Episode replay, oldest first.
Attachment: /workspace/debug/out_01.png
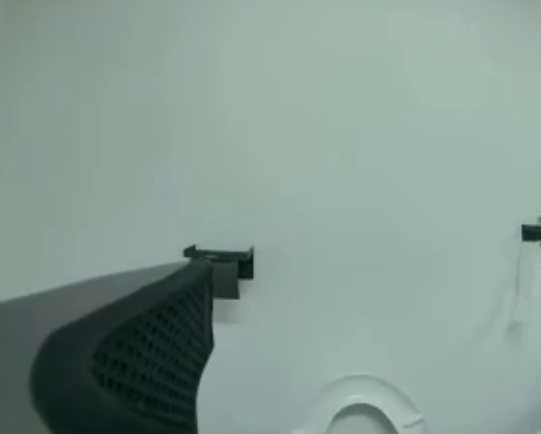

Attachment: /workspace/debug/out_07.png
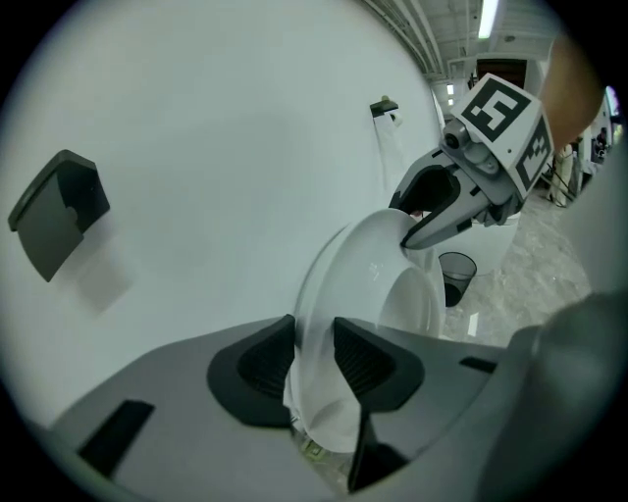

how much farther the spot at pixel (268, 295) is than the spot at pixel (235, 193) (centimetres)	10.4
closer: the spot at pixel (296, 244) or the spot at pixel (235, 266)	spot at pixel (235, 266)
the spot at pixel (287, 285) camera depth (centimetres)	42.0
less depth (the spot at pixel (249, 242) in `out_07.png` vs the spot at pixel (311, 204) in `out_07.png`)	spot at pixel (249, 242) in `out_07.png`
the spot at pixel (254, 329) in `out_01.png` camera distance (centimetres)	93.7
